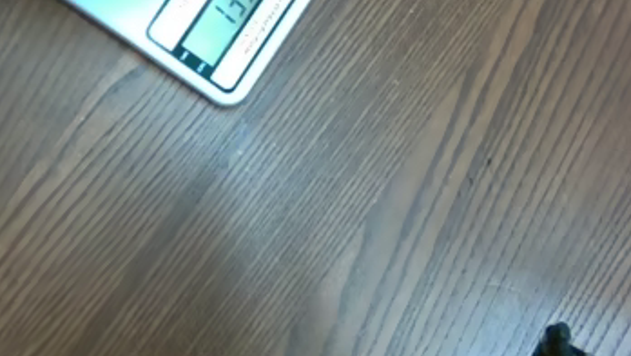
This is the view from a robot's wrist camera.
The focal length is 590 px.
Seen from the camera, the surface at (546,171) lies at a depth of 36.1 cm.
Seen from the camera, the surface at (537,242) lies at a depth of 35.9 cm.
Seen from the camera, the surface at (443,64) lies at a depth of 35.0 cm.
